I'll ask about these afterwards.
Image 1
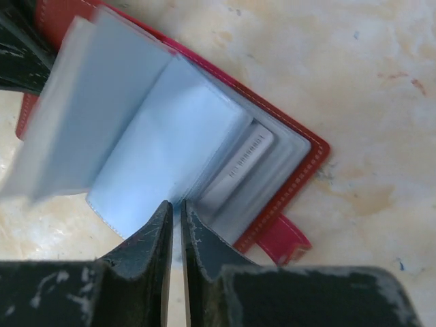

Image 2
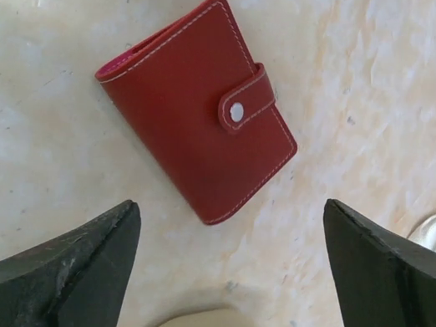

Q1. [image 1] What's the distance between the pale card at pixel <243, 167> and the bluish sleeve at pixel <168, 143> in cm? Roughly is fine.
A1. 4 cm.

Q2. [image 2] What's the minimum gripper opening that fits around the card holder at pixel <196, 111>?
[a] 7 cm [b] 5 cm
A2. [a] 7 cm

